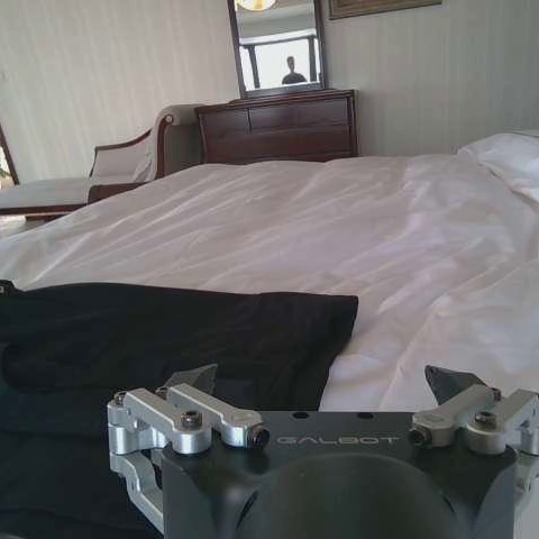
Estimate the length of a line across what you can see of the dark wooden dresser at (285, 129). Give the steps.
True span ≈ 113.5 cm
Edges: (202, 139), (355, 122)
Span in the image = √((355 - 202)² + (139 - 122)²) = 154 px
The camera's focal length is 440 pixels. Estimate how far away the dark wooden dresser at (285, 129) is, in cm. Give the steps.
Distance = focal length · true span / span in the image = 440 · 113.5 / 154 = 324.3 cm
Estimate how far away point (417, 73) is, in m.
3.313
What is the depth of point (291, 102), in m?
3.072
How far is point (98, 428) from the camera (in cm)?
35.6
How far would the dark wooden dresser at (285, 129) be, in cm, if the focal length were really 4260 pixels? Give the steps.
Distance = focal length · true span / span in the image = 4260 · 113.5 / 154 = 3139.7 cm
